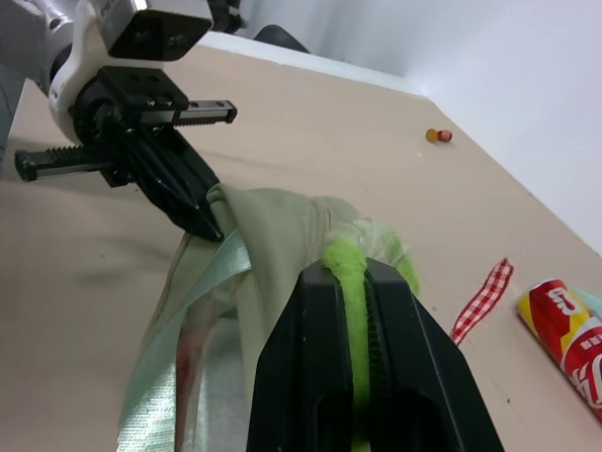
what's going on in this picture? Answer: two robot grippers are holding a pale green and silvery bag-like item over a beige table with a few small objects scattered on it.
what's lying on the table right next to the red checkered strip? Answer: a red and yellow soda can is lying to the right of it.
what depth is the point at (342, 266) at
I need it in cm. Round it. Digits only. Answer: 8
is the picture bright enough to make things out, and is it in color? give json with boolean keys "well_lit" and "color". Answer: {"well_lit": true, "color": true}
